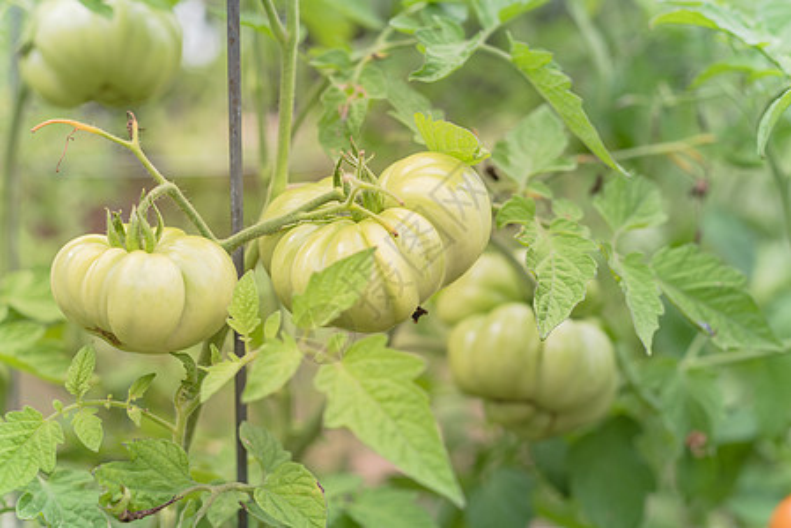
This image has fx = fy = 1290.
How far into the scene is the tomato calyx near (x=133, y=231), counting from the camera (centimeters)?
About 55.5 cm

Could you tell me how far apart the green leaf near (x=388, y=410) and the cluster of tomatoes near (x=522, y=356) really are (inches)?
About 14.0 in

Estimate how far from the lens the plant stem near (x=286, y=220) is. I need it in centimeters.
About 56.0 cm

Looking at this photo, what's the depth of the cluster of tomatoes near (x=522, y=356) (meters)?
About 0.830 m

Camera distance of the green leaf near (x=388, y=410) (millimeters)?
About 485 mm

